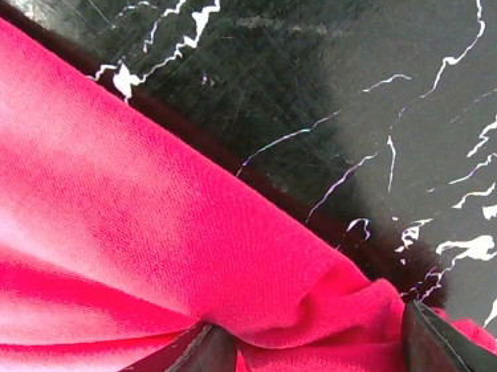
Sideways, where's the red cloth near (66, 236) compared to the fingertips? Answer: 5.5 centimetres to the left
